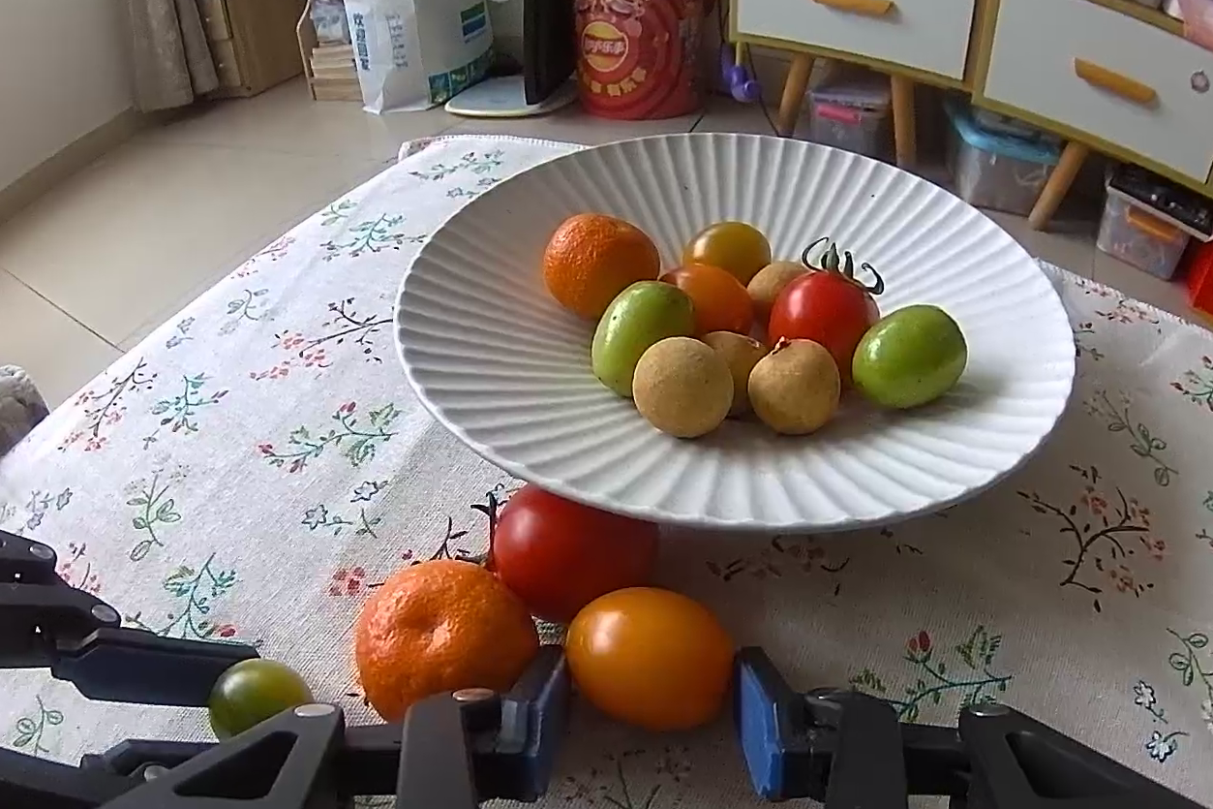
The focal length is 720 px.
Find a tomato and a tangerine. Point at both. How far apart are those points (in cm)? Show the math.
Tomato: at (648, 653), depth ~ 13.1 cm
Tangerine: at (443, 623), depth ~ 14.0 cm
Offset in the image plane ~ 4.1 cm
Depth offset = 14.0 - 13.1 = 0.9 cm
Straight-line distance = sqrt(offset in the image plane**2 + depth offset**2) = sqrt(4.1**2 + 0.9**2) = 4.2 cm
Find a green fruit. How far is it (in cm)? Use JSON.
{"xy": [911, 356], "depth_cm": 17.7}
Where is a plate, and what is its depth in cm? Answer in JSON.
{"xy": [498, 360], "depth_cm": 19.8}
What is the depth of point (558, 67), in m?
1.16
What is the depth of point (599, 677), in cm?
13.4
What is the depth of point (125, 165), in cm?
135.0
